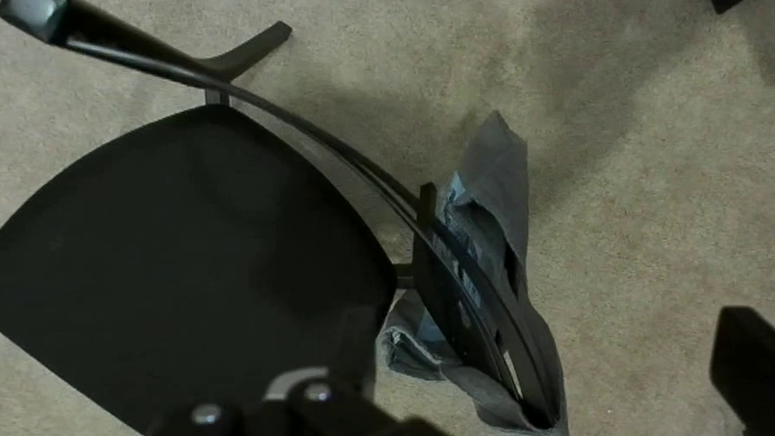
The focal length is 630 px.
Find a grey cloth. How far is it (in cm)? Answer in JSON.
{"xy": [482, 214], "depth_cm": 66.1}
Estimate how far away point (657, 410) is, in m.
1.54
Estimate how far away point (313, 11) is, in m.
1.12
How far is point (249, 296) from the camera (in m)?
0.80
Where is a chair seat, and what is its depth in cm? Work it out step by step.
Location: (181, 275)
Endpoints: (102, 406), (299, 154)
Size in the image = sqrt((299 - 102)**2 + (406 - 154)**2) = 320 px
True size ~ 42.1 cm
Depth = focal length * true size / size in the image = 630 * 42.1 / 320 = 82.9 cm
